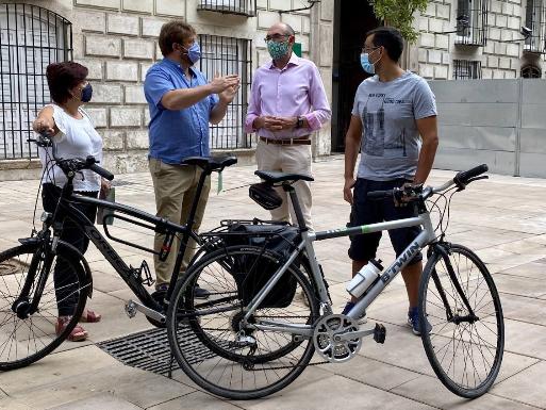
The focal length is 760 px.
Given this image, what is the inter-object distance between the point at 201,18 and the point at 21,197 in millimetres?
6287

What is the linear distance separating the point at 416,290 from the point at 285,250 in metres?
1.37

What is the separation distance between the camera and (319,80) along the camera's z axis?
18.2 ft

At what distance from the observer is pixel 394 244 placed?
4.51m

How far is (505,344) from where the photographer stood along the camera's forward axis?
179 inches

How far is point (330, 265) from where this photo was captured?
683 cm

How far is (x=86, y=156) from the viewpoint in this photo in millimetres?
4590

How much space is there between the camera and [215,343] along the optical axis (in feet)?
12.9

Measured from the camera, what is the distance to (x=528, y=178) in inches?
580

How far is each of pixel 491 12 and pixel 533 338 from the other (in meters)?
21.1

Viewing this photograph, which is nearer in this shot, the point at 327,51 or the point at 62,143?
the point at 62,143

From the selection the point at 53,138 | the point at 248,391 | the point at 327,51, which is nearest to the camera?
the point at 248,391

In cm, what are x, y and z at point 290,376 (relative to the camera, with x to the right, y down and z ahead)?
(9, 86, 378)

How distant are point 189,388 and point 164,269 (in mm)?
1260

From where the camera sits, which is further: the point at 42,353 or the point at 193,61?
the point at 193,61

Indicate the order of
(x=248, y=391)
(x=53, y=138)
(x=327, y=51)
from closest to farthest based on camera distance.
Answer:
1. (x=248, y=391)
2. (x=53, y=138)
3. (x=327, y=51)

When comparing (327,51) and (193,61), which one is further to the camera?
(327,51)

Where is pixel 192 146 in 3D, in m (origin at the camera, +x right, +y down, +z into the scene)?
(-0.54, -0.39, 5.06)

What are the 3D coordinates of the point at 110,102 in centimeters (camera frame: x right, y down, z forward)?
(-307, -193, 1418)

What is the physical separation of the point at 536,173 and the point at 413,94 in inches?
441

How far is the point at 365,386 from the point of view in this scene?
3937 millimetres

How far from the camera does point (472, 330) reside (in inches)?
173

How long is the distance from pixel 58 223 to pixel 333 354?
163 centimetres
